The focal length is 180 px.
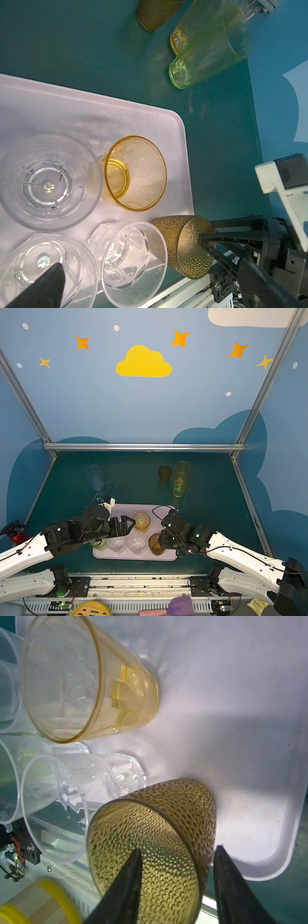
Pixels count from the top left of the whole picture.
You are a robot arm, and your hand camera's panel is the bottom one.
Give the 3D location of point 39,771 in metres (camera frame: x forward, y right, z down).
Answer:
(0.172, -0.102, 0.000)

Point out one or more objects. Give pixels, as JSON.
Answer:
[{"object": "brown dimpled glass", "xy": [160, 830]}]

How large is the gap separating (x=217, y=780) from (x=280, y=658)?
4.25 inches

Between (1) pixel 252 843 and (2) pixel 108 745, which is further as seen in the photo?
(2) pixel 108 745

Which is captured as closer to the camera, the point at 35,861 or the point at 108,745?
the point at 108,745

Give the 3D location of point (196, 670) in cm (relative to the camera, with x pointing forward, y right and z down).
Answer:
(15.7, 4.1, -8.8)

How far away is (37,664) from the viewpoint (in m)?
0.141

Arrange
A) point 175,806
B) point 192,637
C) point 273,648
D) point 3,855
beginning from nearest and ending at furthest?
point 175,806, point 273,648, point 192,637, point 3,855

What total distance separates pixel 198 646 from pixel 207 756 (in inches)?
3.78

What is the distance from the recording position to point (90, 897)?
30.9 cm

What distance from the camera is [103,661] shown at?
10.3 cm

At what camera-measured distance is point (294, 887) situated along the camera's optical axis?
15.3 cm

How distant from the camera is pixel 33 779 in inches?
6.82

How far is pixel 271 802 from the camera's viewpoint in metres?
0.146

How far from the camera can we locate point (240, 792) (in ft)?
0.519

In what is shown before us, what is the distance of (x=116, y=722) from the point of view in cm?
13.4

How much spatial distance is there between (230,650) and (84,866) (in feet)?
1.123
